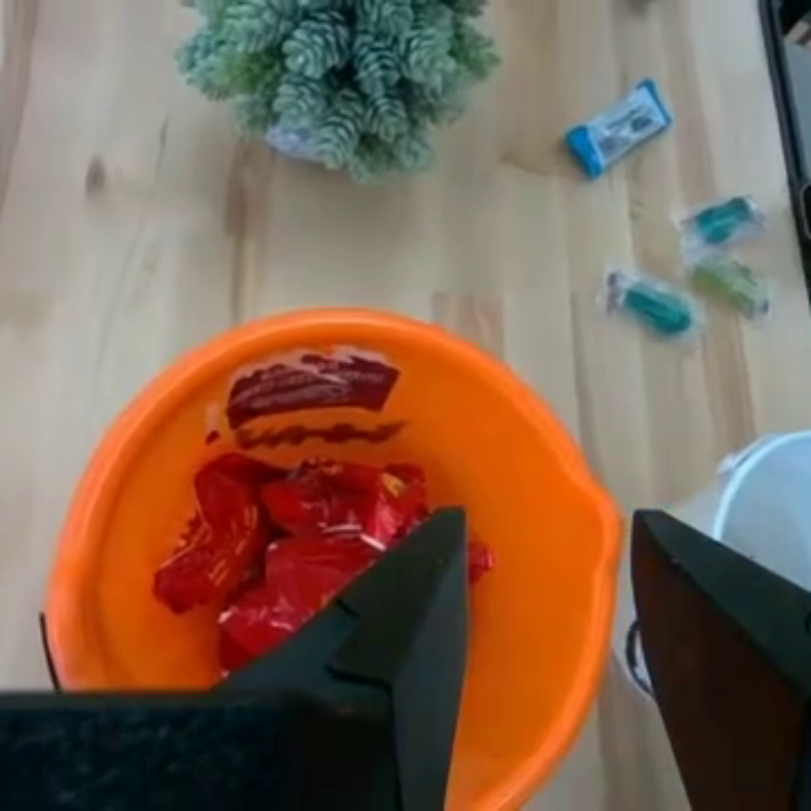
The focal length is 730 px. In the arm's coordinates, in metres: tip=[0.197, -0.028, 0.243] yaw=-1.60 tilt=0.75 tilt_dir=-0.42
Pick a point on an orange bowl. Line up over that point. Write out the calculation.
Orange bowl: pixel (422, 402)
Going straight down, the gripper lands at: (326, 625)
Gap right in the image ≈ 0.017 m
Gap up in the image ≈ 0.078 m
Image right, in the arm's axes = (cos(yaw), sin(yaw)) = (cos(-1.60), sin(-1.60)) = (-0.029, -1.000)
Image up, in the arm's axes = (-sin(yaw), cos(yaw)) = (1.000, -0.029)
Move = gap right × image right + gap up × image up = 0.017 × (-0.029, -1.000) + 0.078 × (1.000, -0.029) = (0.078, -0.019) m
Target = tip + move = (0.197, -0.028) + (0.078, -0.019) = (0.275, -0.047) m
Distance to move = √(0.078² + (-0.019)²) = 0.080 m
Lined up before the move (within 0.02 m)? 0.080 ≥ 0.02, so no
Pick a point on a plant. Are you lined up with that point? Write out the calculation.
Plant: pixel (348, 70)
Going straight down, the gripper lands at: (326, 625)
Gap right in the image ≈ -0.021 m (measured parallel to the ground, though from here the point appears right of the landing spot)
Gap up in the image ≈ 0.221 m
Image right, in the arm's axes = (cos(yaw), sin(yaw)) = (cos(-1.60), sin(-1.60)) = (-0.029, -1.000)
Image up, in the arm's axes = (-sin(yaw), cos(yaw)) = (1.000, -0.029)
Move = gap right × image right + gap up × image up = -0.021 × (-0.029, -1.000) + 0.221 × (1.000, -0.029) = (0.222, 0.015) m
Target = tip + move = (0.197, -0.028) + (0.222, 0.015) = (0.419, -0.013) m
Distance to move = √(0.222² + 0.015²) = 0.223 m
Lined up (within 0.02 m)? 0.223 ≥ 0.02, so no
